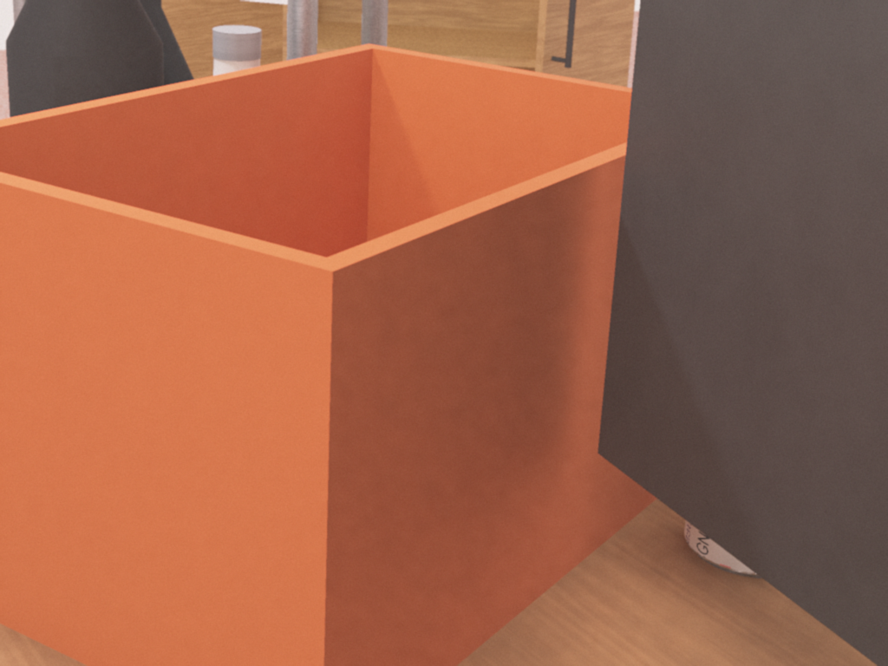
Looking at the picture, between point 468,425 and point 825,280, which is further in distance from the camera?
point 468,425

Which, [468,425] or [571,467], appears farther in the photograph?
[571,467]

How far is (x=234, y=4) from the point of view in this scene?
2529 millimetres

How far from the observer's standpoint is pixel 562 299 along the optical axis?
27.33 inches

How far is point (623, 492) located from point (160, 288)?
1.084ft

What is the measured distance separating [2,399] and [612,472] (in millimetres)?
321

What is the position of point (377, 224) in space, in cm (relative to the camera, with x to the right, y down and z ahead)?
(-4.4, -7.2, 98.4)

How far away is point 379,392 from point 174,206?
0.292 m

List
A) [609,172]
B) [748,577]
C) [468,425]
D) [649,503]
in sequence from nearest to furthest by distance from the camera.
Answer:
[468,425]
[609,172]
[748,577]
[649,503]

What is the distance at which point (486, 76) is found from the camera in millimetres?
906

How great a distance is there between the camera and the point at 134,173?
2.597ft

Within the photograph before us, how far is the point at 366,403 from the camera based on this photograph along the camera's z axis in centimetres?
57.1

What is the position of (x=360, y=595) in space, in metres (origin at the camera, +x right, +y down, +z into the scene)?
(-0.034, 0.106, 0.602)

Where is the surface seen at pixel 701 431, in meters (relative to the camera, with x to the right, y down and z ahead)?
(0.112, 0.043, 0.647)

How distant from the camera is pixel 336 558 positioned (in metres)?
0.580

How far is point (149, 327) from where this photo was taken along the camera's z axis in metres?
0.592

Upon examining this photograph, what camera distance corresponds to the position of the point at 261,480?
0.581 metres

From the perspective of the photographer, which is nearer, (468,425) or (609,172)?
(468,425)

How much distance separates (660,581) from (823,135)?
299mm

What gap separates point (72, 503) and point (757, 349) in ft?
0.990

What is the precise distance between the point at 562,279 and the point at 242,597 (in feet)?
0.683

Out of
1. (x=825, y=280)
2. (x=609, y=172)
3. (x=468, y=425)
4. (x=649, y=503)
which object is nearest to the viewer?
(x=825, y=280)

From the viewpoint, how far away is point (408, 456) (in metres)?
0.608
